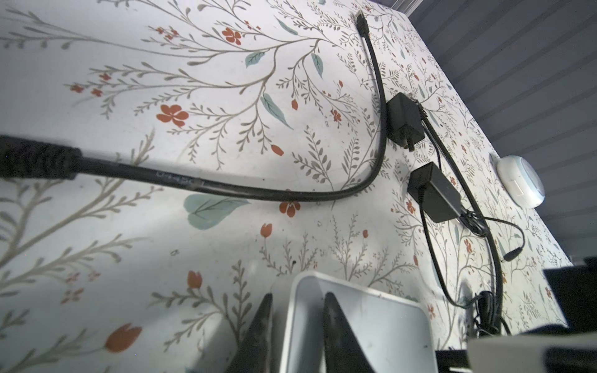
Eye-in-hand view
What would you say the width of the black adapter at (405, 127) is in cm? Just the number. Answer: 3.6
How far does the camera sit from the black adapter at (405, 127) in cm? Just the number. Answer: 22.7
